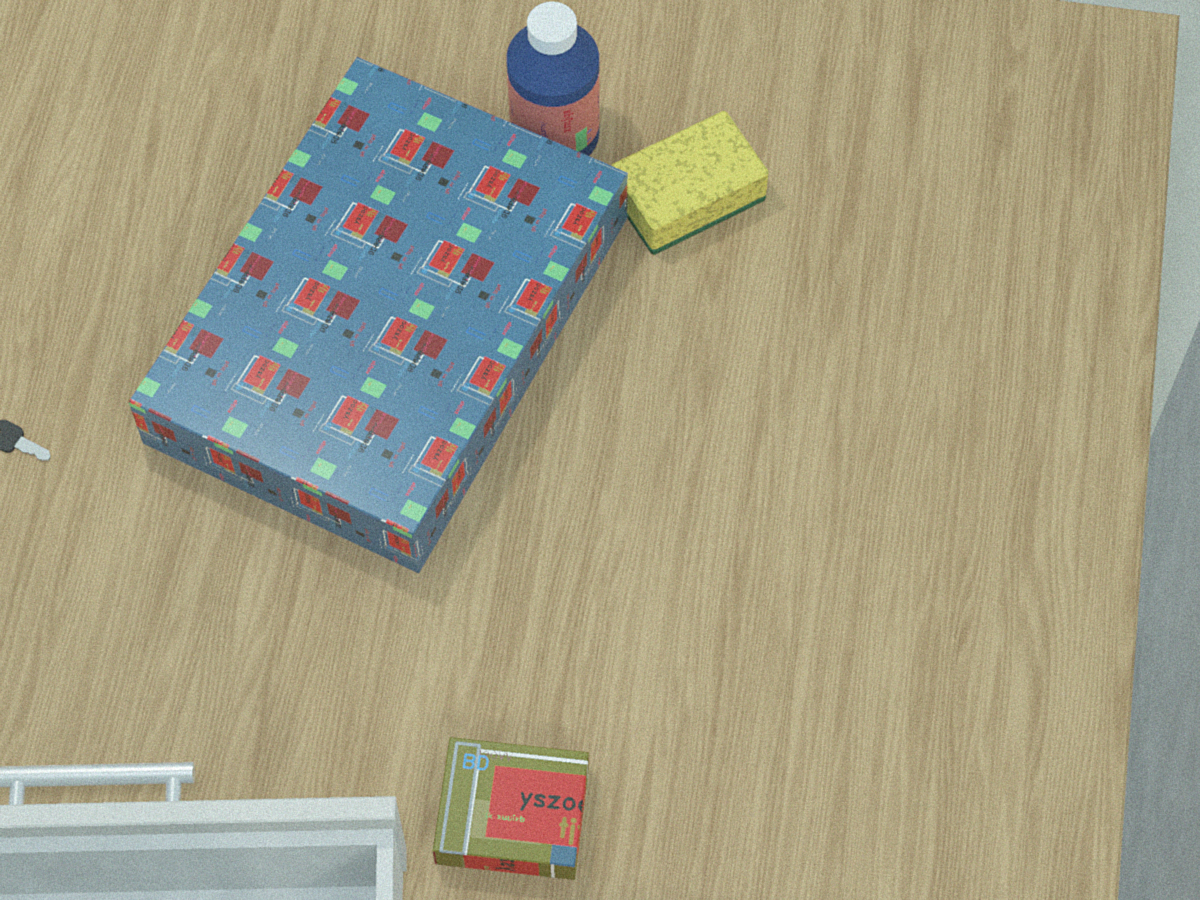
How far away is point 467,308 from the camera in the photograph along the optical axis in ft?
5.263

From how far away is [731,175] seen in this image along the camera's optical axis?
1673mm

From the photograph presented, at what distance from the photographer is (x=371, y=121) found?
1664 millimetres

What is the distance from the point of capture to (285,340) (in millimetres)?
1594

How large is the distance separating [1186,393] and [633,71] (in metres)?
0.640

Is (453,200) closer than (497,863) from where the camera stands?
No

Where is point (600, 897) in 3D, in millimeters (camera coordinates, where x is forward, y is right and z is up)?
(1498, 0, -254)

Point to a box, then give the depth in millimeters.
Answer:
(511, 808), 1495 millimeters

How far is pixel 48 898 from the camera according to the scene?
1.385 metres

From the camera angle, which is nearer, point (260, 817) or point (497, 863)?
point (260, 817)

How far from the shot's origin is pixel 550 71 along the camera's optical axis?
1.631 meters

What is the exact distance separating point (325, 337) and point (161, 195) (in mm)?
189

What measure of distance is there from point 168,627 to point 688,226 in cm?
41.2

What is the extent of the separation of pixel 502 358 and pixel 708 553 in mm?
171

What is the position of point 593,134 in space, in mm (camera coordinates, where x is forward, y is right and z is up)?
(1704, -4, 203)

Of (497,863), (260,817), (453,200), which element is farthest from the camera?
(453,200)

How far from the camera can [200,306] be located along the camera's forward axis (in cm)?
160.5

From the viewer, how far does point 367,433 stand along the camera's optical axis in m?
1.566
